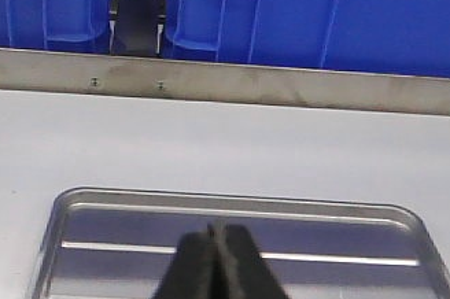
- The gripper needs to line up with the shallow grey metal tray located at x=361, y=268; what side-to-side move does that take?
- The sideways correction needed to align the end effector with the shallow grey metal tray located at x=361, y=268 is 9.0 centimetres right.
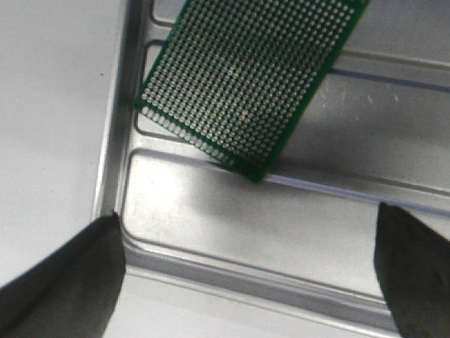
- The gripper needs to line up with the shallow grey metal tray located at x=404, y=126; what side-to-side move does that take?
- The sideways correction needed to align the end effector with the shallow grey metal tray located at x=404, y=126 is 5.7 centimetres right.
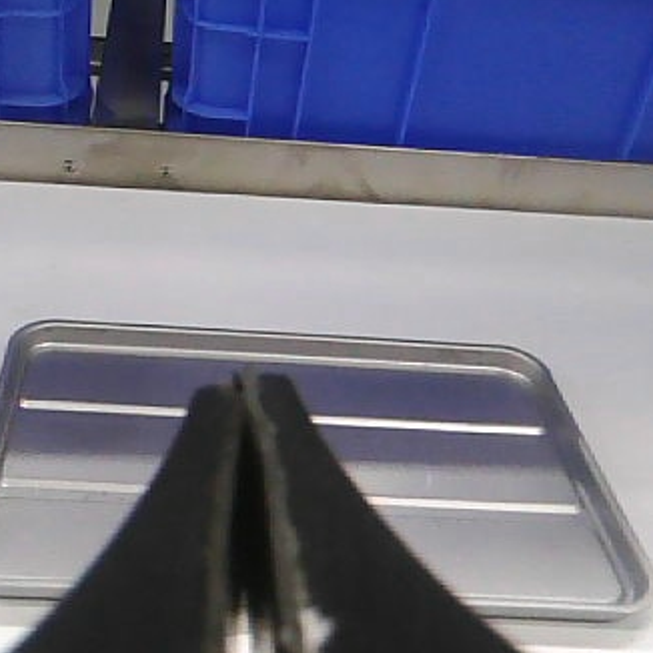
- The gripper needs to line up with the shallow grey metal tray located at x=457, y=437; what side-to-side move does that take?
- The sideways correction needed to align the end effector with the shallow grey metal tray located at x=457, y=437 is 9.0 centimetres right.
